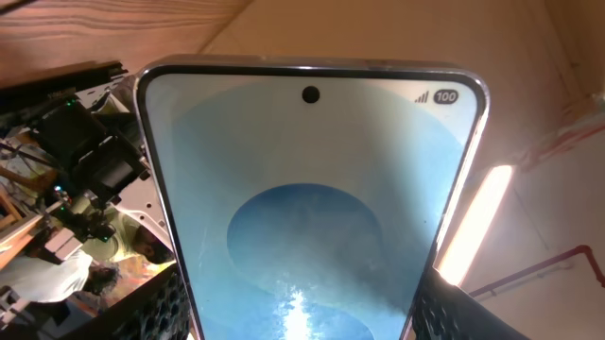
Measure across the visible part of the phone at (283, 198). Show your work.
Real size ~ 7.6 cm
Opposite edges: (161, 198), (457, 198)
Size in the image = 457 - 161 = 296 px
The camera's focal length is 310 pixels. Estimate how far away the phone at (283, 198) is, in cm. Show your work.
Depth = focal length * real size / size in the image = 310 * 7.6 / 296 = 8.0 cm
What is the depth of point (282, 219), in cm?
8.2
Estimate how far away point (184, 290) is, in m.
0.087
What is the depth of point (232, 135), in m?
0.071
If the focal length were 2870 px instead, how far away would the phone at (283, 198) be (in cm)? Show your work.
Depth = focal length * real size / size in the image = 2870 * 7.6 / 296 = 73.7 cm
